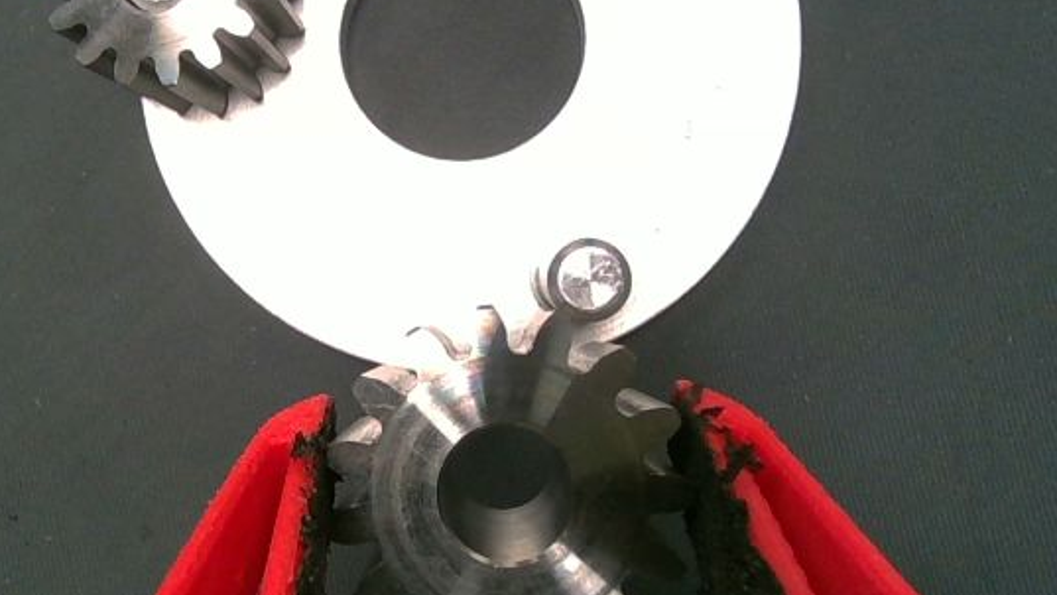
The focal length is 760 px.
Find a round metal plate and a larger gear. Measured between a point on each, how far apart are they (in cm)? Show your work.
Round metal plate: at (361, 239), depth ~ 15.9 cm
Larger gear: at (504, 467), depth ~ 8.9 cm
Offset in the image plane ~ 3.5 cm
Depth offset = 15.9 - 8.9 = 7.0 cm
Distance = sqrt(offset in the image plane**2 + depth offset**2) = sqrt(3.5**2 + 7.0**2) = 7.8 cm
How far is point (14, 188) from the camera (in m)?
0.171
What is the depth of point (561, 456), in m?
0.083
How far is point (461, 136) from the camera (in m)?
0.164
